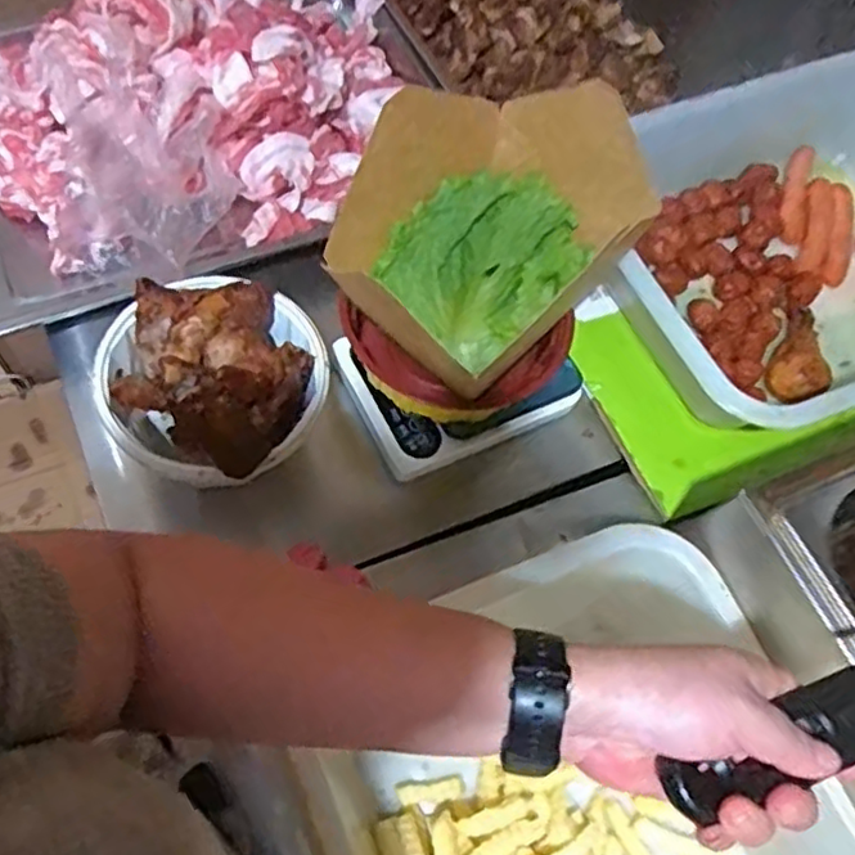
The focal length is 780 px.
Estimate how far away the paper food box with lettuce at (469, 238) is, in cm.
53.8
